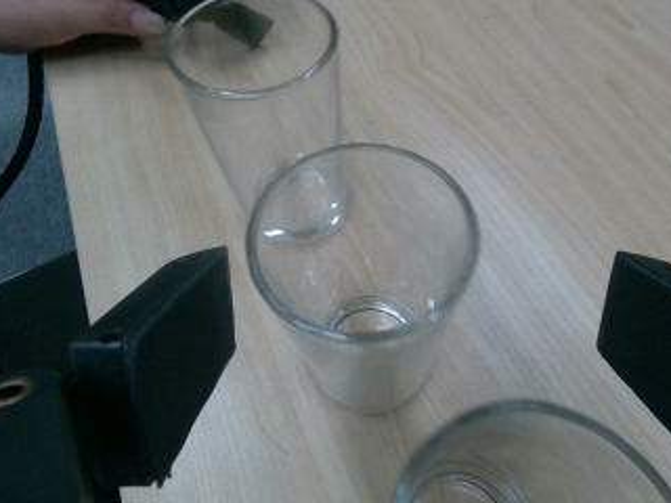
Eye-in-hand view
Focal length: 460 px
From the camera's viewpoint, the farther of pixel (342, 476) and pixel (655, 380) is pixel (342, 476).
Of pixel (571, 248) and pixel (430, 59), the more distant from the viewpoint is pixel (430, 59).
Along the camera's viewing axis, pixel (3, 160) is 1181 mm out.
